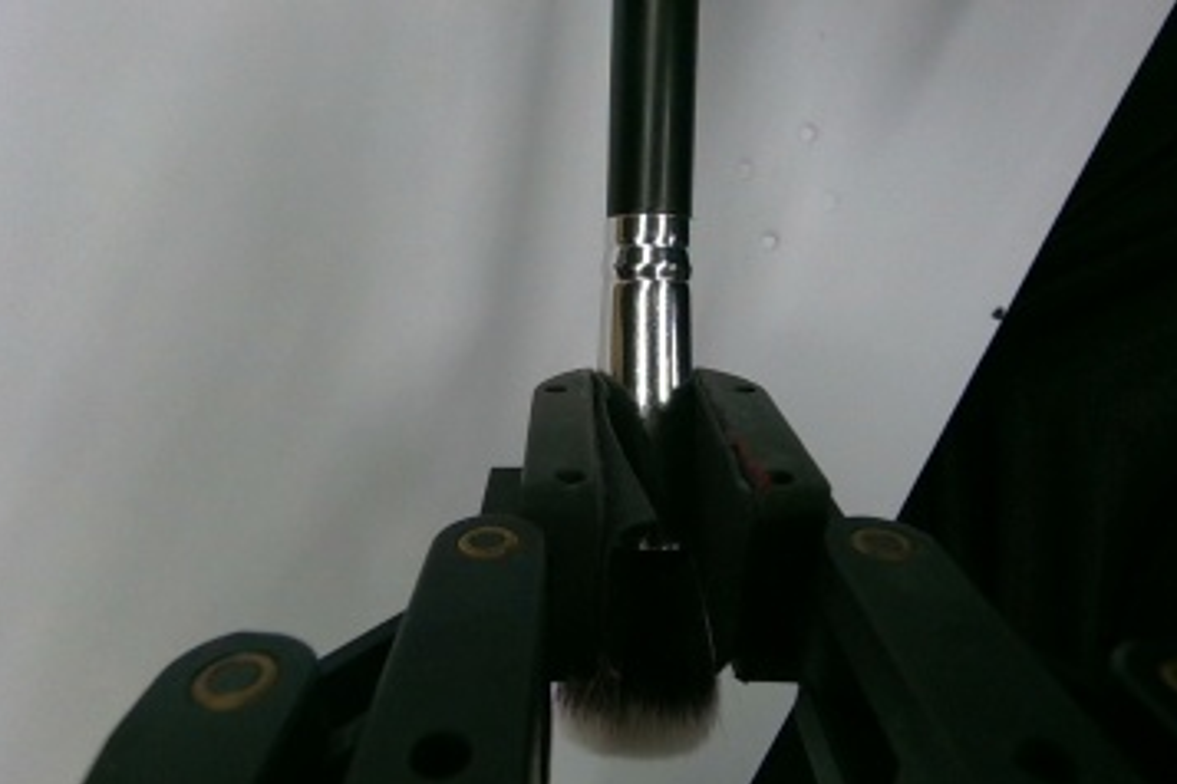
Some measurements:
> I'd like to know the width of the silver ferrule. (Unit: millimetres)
10 millimetres
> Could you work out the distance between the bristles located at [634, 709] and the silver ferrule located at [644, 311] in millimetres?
47 millimetres
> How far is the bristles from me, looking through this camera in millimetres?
85 millimetres
